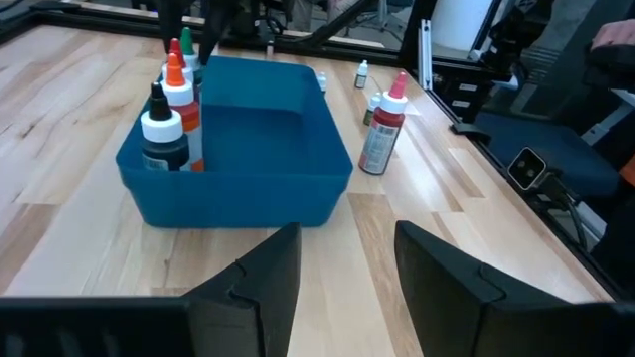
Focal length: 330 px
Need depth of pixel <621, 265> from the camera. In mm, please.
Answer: Pixel <621, 265> sits about 358 mm away.
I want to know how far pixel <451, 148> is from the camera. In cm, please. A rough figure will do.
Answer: About 49 cm.
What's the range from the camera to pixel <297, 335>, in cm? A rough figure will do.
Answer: Depth: 23 cm.
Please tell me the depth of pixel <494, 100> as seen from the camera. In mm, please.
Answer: 1553 mm.
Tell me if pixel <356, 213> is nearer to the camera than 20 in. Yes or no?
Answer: Yes.
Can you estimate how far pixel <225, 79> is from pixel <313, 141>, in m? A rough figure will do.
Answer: They're about 0.16 m apart.
